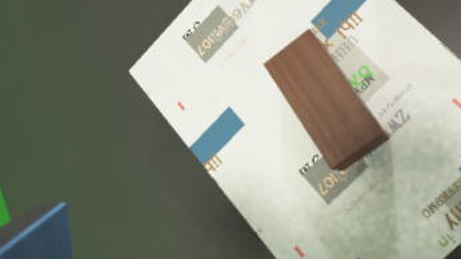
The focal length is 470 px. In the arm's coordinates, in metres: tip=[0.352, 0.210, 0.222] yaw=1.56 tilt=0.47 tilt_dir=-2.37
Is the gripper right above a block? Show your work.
Block: pixel (325, 102)
Spot straight below the gripper: (377, 209)
Offset right in the picture ≈ -0.020 m
Offset up in the picture ≈ 0.052 m
Picture right, in the arm's axes = (cos(yaw), sin(yaw)) = (cos(1.56), sin(1.56)) = (0.011, 1.000)
Picture up, in the arm's axes = (-sin(yaw), cos(yaw)) = (-1.000, 0.011)
Move = offset right · picture right + offset up · picture up = -0.020 · (0.011, 1.000) + 0.052 · (-1.000, 0.011) = (-0.052, -0.019) m
Goal = tip + move = (0.352, 0.210) + (-0.052, -0.019) = (0.300, 0.191) m
Length of the move = √((-0.052)² + (-0.019)²) = 0.055 m
Lined up (within 0.02 m)? 0.055 ≥ 0.02, so no
